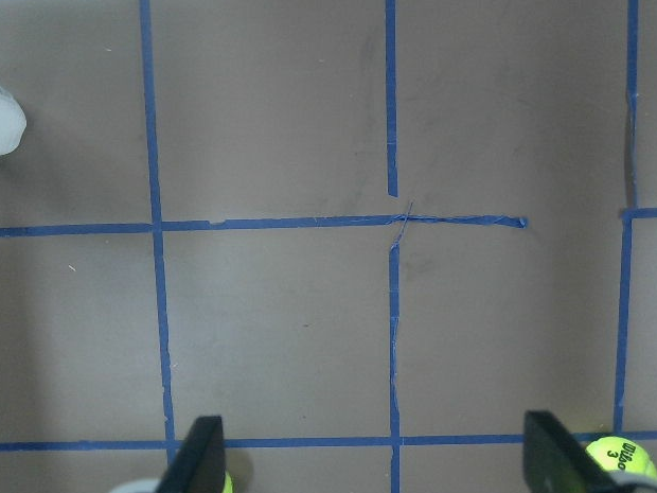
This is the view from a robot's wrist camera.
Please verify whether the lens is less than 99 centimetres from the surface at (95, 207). Yes
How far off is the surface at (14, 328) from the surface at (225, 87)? Estimated: 34.2 centimetres.
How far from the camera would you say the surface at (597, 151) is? Roughly 48.9 centimetres.
